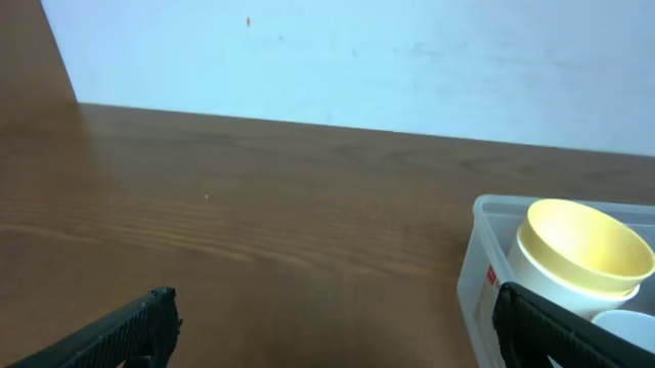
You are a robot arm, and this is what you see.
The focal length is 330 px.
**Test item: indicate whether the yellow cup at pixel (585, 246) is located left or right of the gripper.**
Right.

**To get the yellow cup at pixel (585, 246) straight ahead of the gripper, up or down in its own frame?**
Down.

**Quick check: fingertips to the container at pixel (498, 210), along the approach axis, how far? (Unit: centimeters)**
16.2 cm.

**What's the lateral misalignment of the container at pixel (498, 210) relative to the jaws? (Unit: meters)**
Right 0.137 m.

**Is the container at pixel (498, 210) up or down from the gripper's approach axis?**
Down.

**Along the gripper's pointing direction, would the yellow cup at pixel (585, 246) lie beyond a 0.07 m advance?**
Yes.

